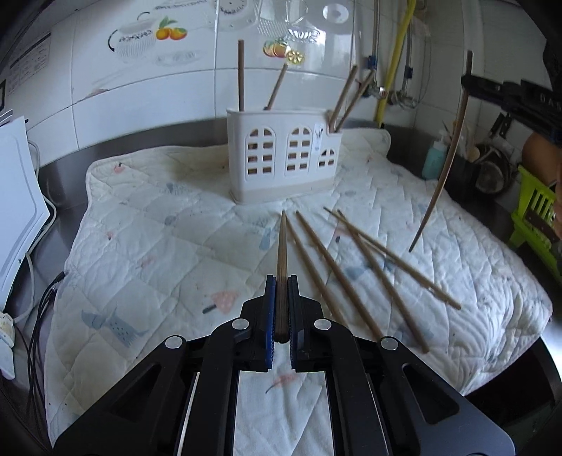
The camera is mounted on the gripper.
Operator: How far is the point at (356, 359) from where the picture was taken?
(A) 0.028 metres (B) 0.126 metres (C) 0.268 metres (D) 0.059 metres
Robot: D
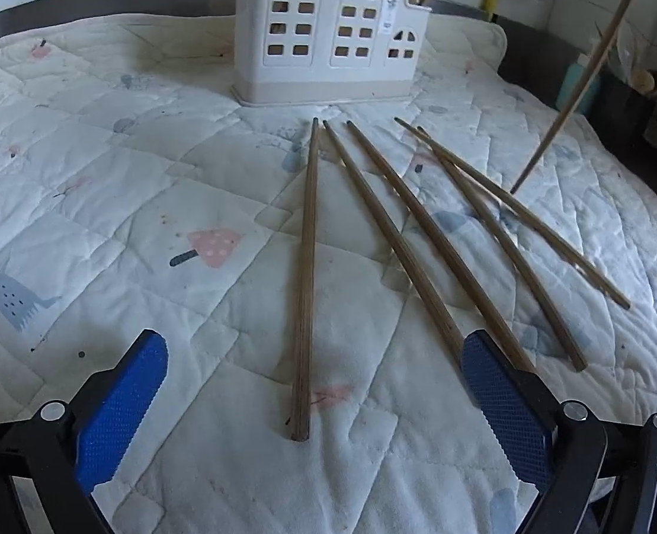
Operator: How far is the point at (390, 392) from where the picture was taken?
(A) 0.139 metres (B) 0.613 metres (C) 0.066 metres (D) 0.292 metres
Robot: A
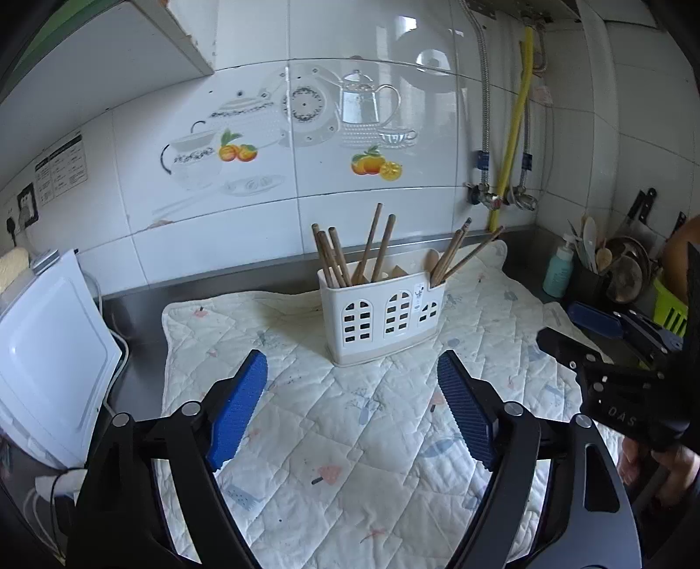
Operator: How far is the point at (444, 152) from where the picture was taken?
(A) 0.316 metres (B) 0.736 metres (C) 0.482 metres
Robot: C
